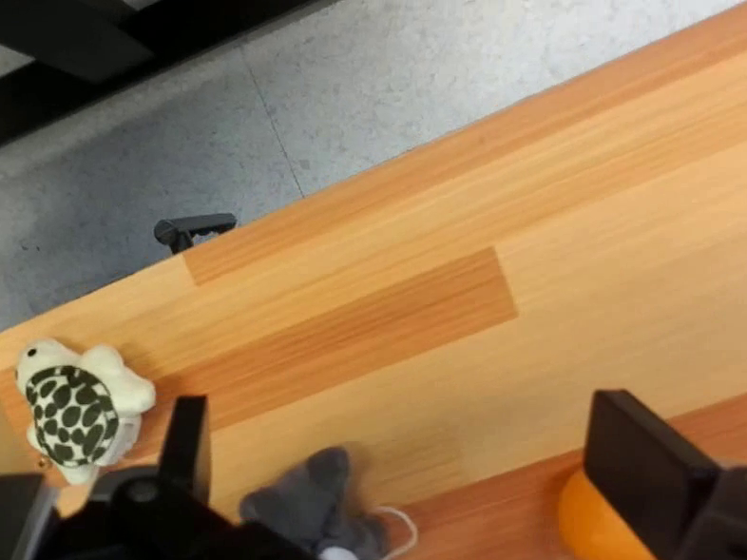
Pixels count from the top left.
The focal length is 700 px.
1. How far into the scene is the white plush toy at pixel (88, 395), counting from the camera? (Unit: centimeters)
roughly 28.5 centimeters
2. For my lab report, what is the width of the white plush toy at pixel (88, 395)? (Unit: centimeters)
roughly 6.5 centimeters
